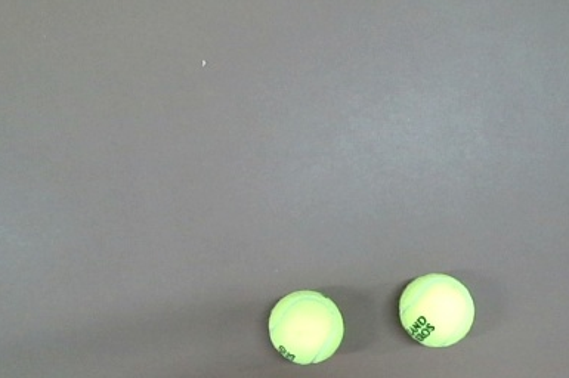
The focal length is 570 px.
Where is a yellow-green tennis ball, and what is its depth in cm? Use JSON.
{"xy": [305, 322], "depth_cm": 50.1}
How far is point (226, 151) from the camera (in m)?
0.546
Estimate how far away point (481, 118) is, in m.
0.541
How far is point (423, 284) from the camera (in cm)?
51.6
